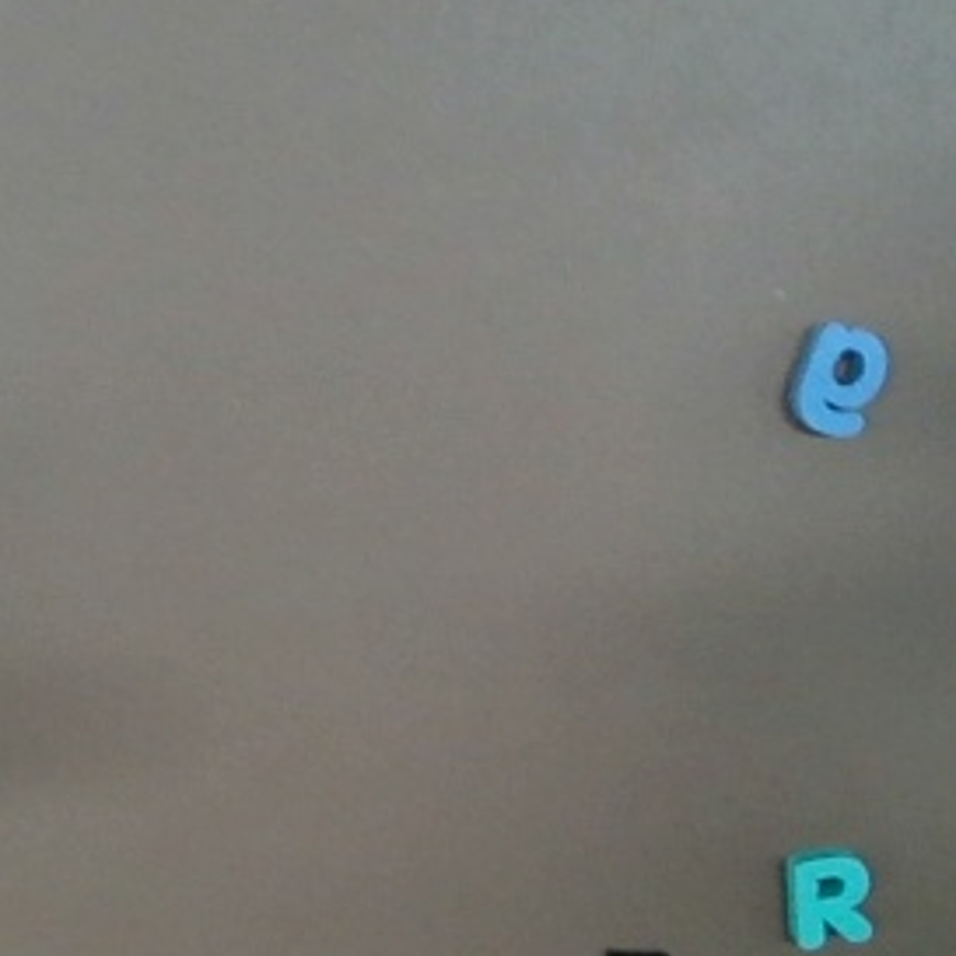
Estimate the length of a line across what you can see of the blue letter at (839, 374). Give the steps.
Physical size ≈ 3.3 cm
Edges: (820, 435), (855, 329)
Apparent size = √((855 − 820)² + (435 − 329)²) = 112 px
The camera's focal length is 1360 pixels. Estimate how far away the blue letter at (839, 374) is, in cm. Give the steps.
Distance = focal length × physical size ÷ apparent size = 1360 × 3.3 ÷ 112 = 40.1 cm
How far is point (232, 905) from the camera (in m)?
0.459
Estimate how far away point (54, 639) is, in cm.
43.7
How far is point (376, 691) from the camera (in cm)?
44.2
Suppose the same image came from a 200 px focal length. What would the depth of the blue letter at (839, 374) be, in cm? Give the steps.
Distance = focal length × physical size ÷ apparent size = 200 × 3.3 ÷ 112 = 5.9 cm
